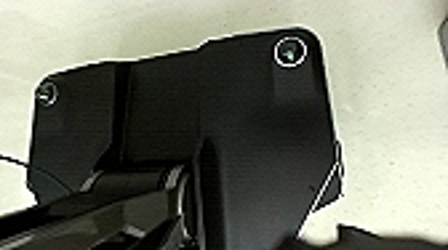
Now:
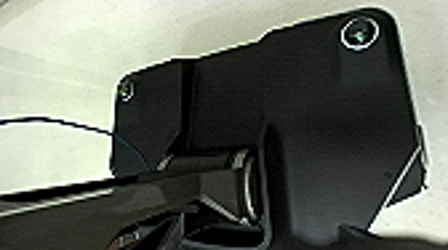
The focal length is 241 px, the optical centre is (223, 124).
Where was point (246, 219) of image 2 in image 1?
[179, 240]
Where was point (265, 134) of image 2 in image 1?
[200, 148]
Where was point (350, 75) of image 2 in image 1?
[282, 92]
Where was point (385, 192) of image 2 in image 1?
[309, 204]
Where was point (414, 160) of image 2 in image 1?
[333, 176]
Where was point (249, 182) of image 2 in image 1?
[182, 202]
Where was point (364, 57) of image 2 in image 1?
[293, 75]
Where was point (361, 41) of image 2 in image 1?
[291, 60]
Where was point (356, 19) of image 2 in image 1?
[287, 38]
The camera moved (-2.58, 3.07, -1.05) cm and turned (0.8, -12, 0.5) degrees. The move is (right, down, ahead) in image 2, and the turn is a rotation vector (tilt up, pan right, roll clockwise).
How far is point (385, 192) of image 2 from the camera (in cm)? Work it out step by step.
In image 1: (309, 204)
Lens distortion: small
Corrected for the turn = (309, 204) rotated by (-0.8, 12, -0.5) degrees = (373, 215)
Shift in y = 215 − 192 = 23 px
Pixels from centre = 215 − 124 = 91 px
Depth = (focal length × move down − pixels from centre × move ahead) / shift = (241 × 3.07 − 91 × (-1.05)) / 23 = (739.87 − (-95.55)) / 23 = 835.42 / 23 = 36.3 cm
